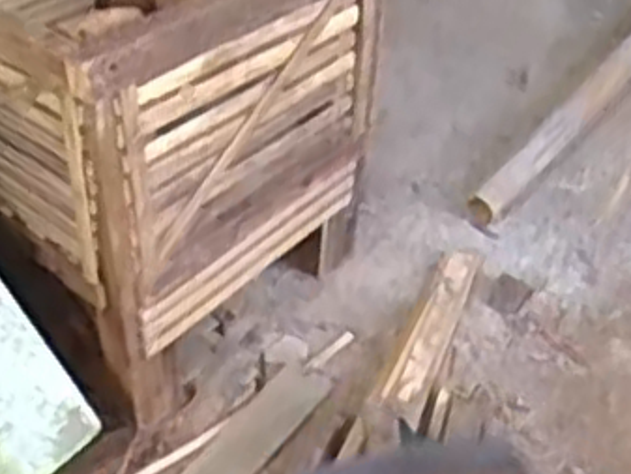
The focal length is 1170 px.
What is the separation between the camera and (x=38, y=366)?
3.084ft

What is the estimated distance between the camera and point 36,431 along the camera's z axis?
93.0 cm

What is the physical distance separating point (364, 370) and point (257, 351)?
103 mm

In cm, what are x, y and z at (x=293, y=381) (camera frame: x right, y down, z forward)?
(-2.0, 13.1, 105.6)

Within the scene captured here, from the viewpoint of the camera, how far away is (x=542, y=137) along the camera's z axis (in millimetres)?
1267

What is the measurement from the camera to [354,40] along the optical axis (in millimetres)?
1034

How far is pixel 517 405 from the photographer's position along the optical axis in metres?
1.033

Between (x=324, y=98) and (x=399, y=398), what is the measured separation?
0.276 metres

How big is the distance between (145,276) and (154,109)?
150 mm

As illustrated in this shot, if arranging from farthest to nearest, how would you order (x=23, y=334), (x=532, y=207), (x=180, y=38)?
(x=532, y=207) → (x=23, y=334) → (x=180, y=38)

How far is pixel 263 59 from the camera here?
3.116 feet

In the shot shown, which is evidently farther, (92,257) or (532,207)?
(532,207)

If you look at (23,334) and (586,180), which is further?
(586,180)

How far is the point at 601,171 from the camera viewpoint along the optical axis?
132.4 cm

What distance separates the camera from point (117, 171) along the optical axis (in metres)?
0.890

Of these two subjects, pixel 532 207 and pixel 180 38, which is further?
pixel 532 207

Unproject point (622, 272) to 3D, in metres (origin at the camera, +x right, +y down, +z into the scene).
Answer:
(0.307, 0.036, 1.169)

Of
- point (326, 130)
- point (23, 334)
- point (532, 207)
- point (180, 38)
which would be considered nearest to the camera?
point (180, 38)

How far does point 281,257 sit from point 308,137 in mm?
165

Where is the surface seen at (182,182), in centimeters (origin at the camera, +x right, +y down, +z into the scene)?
(-10.7, -4.4, 94.8)

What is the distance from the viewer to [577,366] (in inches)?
40.93

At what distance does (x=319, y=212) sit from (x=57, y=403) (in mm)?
336

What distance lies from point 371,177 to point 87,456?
0.471 meters
